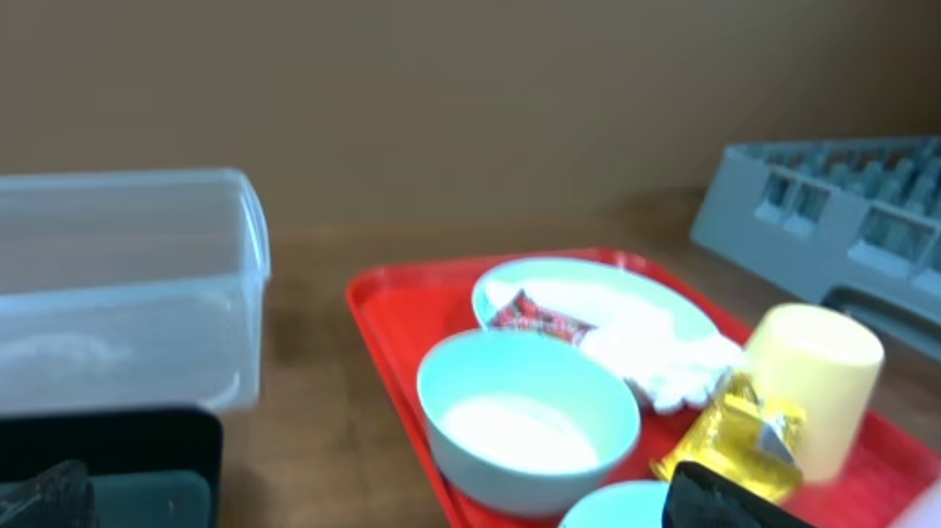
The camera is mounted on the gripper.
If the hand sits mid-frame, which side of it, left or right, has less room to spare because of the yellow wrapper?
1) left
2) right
2
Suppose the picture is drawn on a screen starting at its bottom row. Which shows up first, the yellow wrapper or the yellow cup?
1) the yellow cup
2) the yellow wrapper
2
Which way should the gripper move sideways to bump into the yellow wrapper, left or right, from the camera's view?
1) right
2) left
1
